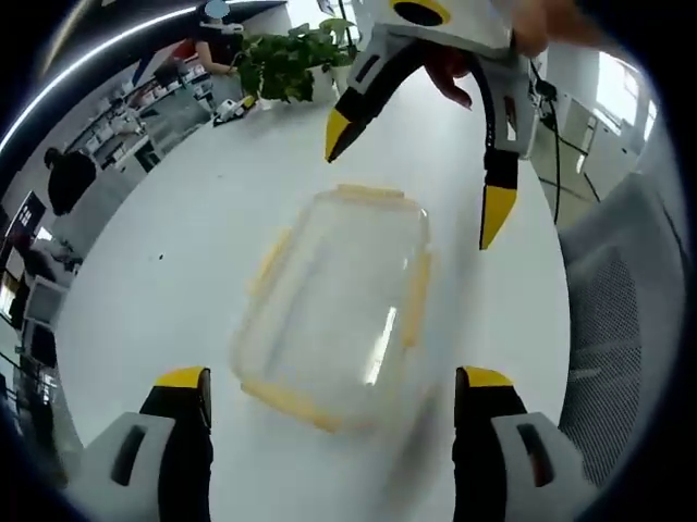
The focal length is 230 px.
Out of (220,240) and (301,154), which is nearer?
(220,240)

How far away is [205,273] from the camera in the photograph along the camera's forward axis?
272mm

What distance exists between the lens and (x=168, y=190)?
46.1 cm

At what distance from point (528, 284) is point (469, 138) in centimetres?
32.0

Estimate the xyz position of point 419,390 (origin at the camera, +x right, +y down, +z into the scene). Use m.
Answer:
(0.064, 0.107, 0.164)

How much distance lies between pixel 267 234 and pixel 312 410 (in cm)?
21.7

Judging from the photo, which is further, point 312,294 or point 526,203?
point 526,203

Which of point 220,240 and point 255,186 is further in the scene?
point 255,186

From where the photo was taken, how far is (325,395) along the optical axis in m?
0.174

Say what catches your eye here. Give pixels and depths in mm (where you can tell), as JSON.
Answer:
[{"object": "white round table", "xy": [163, 261], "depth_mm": 305}, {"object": "clear rectangular plastic food container", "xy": [338, 305]}, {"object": "green leafy potted plant", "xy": [290, 59]}, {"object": "grey mesh chair", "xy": [610, 337]}]

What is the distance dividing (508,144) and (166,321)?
0.398m

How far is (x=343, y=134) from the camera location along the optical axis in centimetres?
16.6

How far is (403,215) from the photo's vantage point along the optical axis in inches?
10.61

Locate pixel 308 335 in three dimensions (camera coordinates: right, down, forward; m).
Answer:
(-0.032, 0.068, 0.207)

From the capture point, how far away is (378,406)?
0.534 feet

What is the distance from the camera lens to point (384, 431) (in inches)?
5.89

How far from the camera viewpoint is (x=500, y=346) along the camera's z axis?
6.61 inches

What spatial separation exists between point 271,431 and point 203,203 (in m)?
0.393
